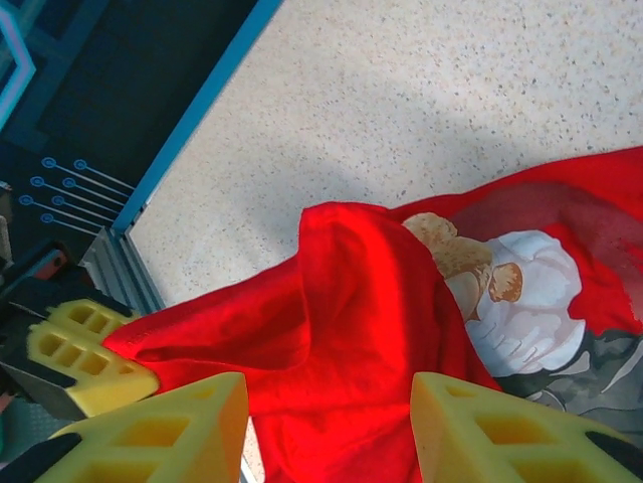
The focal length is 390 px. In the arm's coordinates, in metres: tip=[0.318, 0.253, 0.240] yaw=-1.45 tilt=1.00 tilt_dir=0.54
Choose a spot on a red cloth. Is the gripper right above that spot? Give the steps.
Red cloth: at (329, 332)
Going straight down, the gripper lands at: (510, 407)
Gap right in the image ≈ -0.052 m
Gap up in the image ≈ 0.034 m
Image right, in the arm's axes = (cos(yaw), sin(yaw)) = (cos(-1.45), sin(-1.45)) = (0.121, -0.993)
Image up, in the arm's axes = (-sin(yaw), cos(yaw)) = (0.993, 0.121)
Move = gap right · image right + gap up · image up = -0.052 · (0.121, -0.993) + 0.034 · (0.993, 0.121) = (0.027, 0.056) m
Goal = tip + move = (0.318, 0.253) + (0.027, 0.056) = (0.345, 0.309) m
Distance to move = √(0.027² + 0.056²) = 0.062 m
Lined up (within 0.02 m)? 0.062 ≥ 0.02, so no
